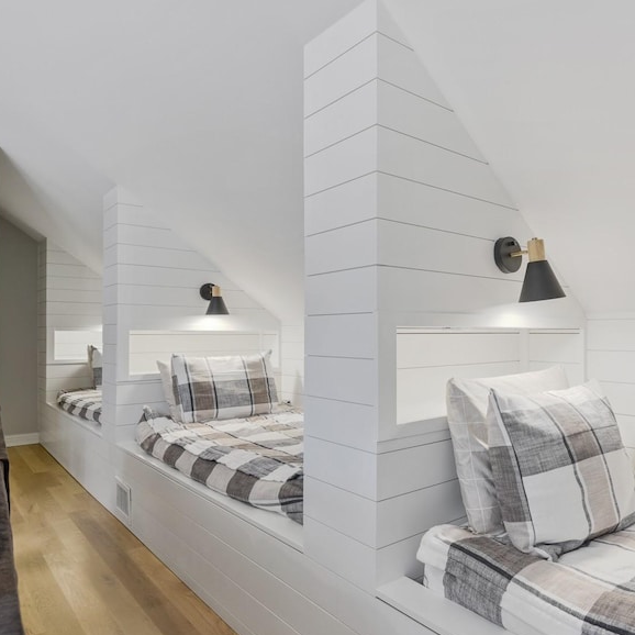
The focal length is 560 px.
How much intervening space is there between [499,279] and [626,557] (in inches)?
32.9

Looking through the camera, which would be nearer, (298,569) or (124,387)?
(298,569)

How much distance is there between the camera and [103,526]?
3.08 meters

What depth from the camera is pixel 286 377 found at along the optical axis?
150 inches

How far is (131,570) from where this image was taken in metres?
2.51

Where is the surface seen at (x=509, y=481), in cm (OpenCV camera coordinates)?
(47, 40, 134)

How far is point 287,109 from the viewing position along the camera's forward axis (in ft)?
6.59

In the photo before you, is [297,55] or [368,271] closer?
[368,271]

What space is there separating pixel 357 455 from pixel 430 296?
47 cm

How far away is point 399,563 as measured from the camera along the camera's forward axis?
4.66ft

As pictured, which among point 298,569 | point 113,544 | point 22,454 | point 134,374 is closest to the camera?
point 298,569

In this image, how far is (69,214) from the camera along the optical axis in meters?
4.11

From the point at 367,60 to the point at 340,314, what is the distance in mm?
656

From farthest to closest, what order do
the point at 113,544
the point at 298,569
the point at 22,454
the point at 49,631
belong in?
the point at 22,454 → the point at 113,544 → the point at 49,631 → the point at 298,569

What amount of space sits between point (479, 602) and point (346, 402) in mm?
558

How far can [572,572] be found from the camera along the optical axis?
121 cm

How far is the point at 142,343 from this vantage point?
11.4ft

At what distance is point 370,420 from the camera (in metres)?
1.39

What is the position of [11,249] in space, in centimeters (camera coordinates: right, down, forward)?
(-291, -64, 534)

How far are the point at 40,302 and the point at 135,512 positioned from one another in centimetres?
321

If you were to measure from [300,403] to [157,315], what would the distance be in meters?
1.10

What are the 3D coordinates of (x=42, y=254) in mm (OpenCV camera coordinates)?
(-2586, -593, 5275)

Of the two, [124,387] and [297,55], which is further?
[124,387]
